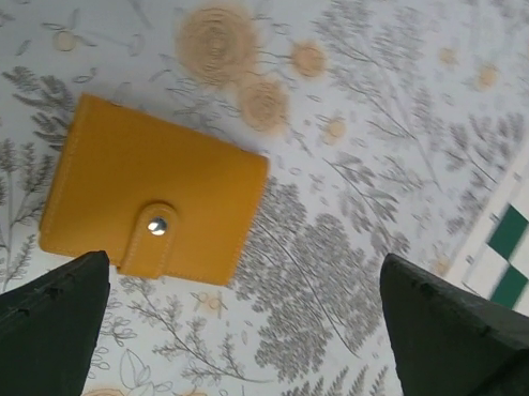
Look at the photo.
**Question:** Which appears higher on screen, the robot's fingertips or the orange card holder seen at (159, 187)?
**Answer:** In the picture, the orange card holder seen at (159, 187) appears higher than the robot's fingertips.

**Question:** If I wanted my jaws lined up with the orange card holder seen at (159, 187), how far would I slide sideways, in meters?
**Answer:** Roughly 0.042m left for the orange card holder seen at (159, 187).

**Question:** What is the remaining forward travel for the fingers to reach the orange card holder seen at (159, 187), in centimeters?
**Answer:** 7.3cm from the fingertips.

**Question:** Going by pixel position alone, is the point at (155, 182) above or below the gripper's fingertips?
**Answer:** In the 2D image, the point at (155, 182) is above the gripper's fingertips.

